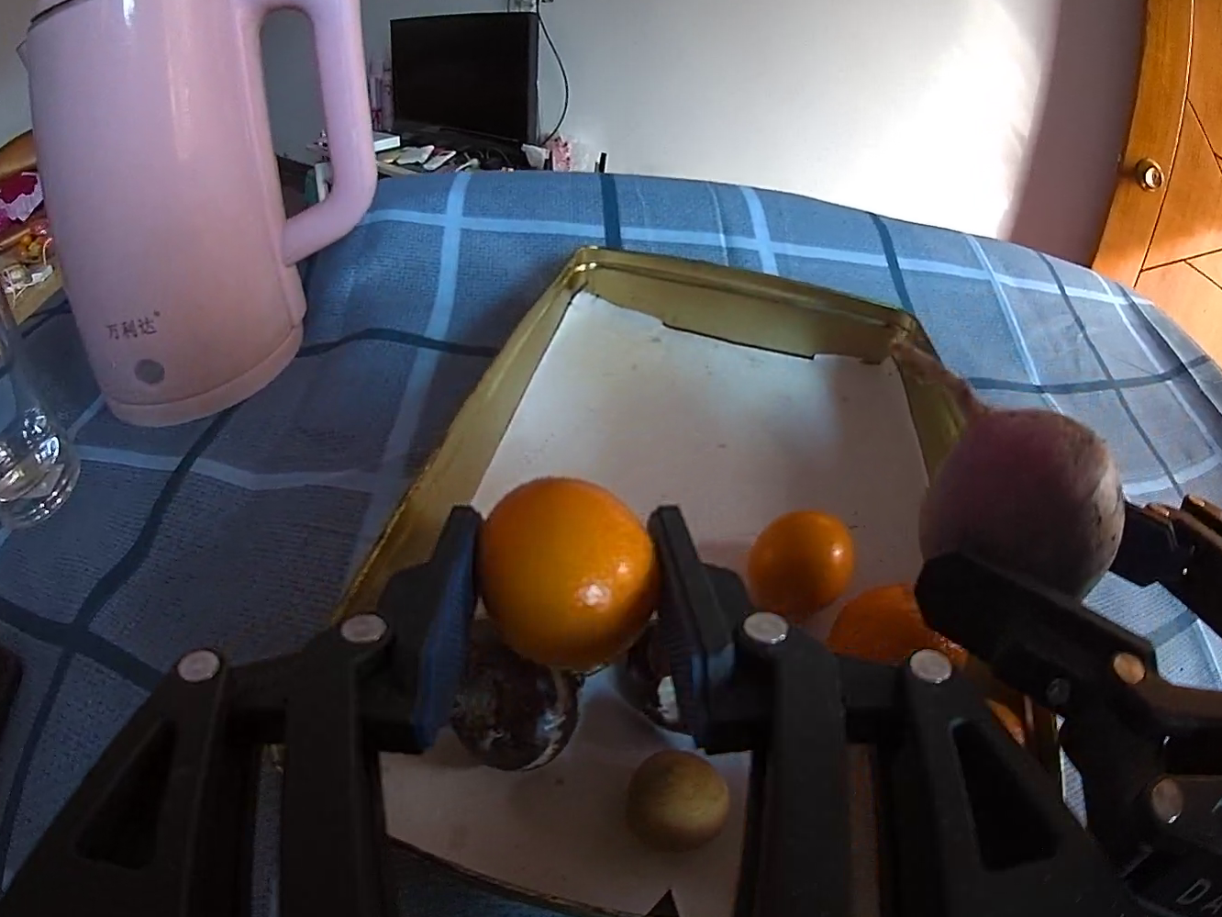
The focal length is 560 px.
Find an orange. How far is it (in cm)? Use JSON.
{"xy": [568, 566], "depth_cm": 9.4}
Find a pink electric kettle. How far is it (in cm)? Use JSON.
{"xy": [180, 248], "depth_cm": 20.7}
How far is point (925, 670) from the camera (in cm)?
6.1
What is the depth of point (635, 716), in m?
0.14
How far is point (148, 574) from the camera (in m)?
0.17
